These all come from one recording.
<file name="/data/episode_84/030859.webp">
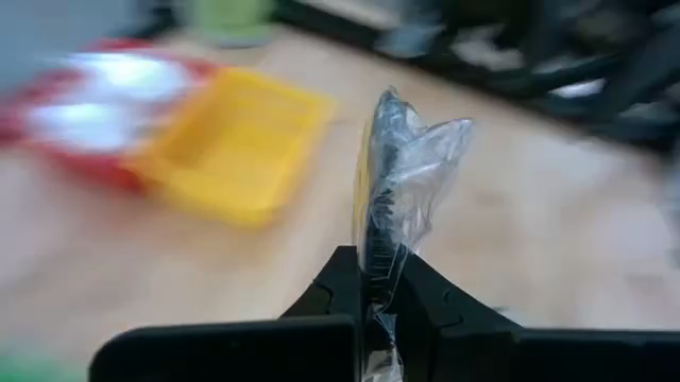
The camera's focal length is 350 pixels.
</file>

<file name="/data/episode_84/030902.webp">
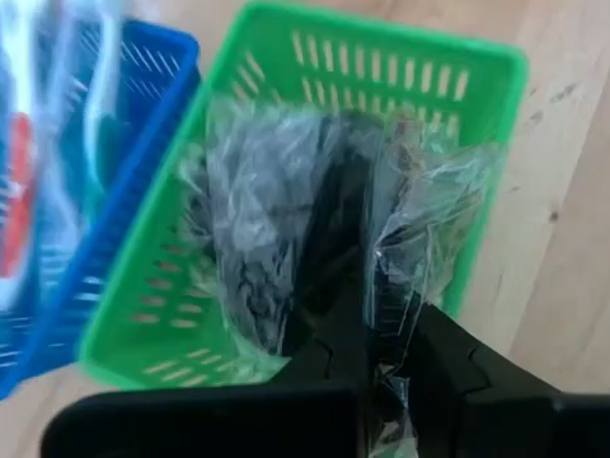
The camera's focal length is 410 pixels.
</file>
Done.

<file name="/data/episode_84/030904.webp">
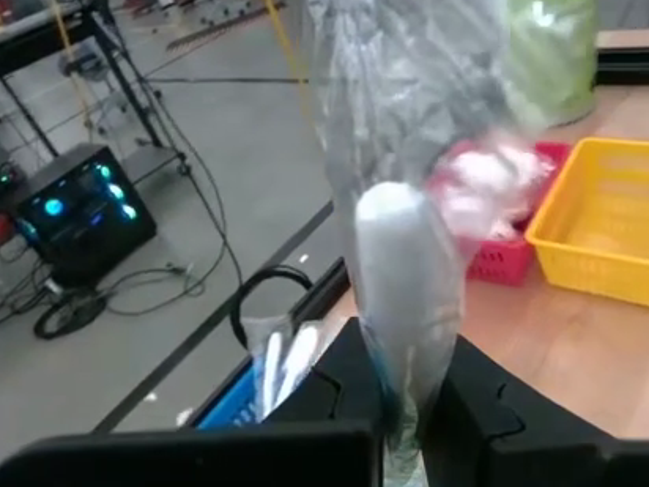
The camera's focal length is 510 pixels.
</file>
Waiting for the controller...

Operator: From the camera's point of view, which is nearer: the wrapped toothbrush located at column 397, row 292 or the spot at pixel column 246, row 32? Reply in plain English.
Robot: The wrapped toothbrush located at column 397, row 292 is nearer the lens.
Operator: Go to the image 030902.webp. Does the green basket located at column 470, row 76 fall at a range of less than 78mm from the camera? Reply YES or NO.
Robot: NO
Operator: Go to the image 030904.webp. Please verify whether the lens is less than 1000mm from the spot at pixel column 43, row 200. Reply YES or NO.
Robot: NO
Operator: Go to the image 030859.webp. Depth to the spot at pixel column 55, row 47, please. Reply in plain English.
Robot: Close to 419mm.
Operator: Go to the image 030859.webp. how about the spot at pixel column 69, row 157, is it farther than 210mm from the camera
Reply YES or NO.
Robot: YES
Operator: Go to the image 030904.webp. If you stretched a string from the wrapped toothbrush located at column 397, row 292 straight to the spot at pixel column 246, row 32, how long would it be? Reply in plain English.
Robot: About 5839mm apart.
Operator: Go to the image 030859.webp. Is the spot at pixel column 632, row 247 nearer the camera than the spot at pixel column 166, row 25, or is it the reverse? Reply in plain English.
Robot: The spot at pixel column 632, row 247 sits closer.
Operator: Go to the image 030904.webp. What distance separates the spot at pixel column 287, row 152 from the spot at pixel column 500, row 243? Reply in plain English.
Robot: Looks like 2541mm.
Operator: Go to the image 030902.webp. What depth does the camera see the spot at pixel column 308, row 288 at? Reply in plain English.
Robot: The camera is 116mm from the spot at pixel column 308, row 288.
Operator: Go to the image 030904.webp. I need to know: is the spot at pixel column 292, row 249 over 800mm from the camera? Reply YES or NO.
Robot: YES
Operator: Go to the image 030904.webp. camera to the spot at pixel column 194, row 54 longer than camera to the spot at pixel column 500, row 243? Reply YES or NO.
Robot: YES
